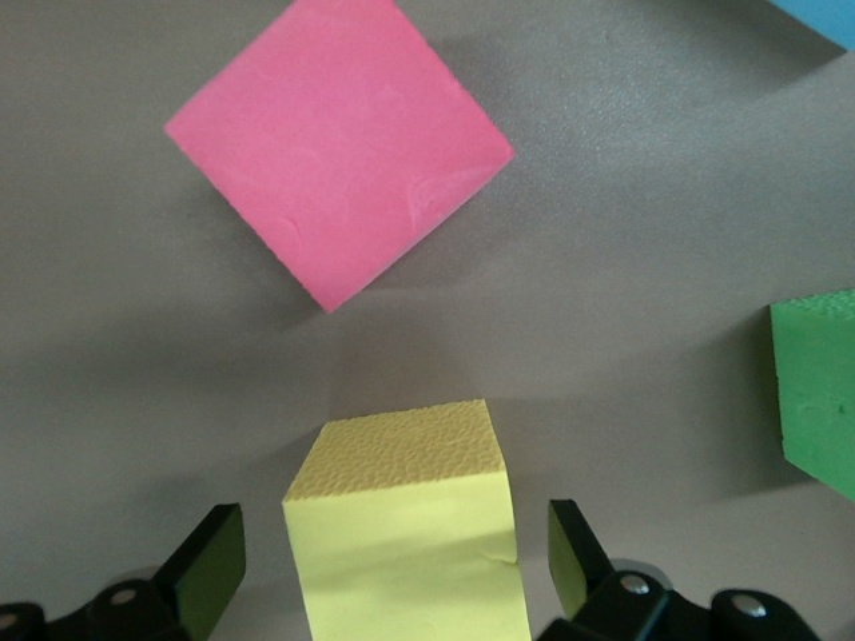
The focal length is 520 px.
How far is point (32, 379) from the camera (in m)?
0.192
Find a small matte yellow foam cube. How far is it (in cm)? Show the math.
Location: (398, 513)
Endpoints: (292, 550), (512, 519)
Apparent size = √((512 − 292)² + (550 − 519)²) = 222 px
Real size ≈ 6.0 cm
Depth = focal length × real size ÷ apparent size = 520 × 6.0 ÷ 222 = 14.1 cm
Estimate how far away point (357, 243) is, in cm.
12.5
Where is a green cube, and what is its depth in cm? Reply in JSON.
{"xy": [815, 326], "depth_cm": 16.4}
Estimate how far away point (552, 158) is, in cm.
17.8
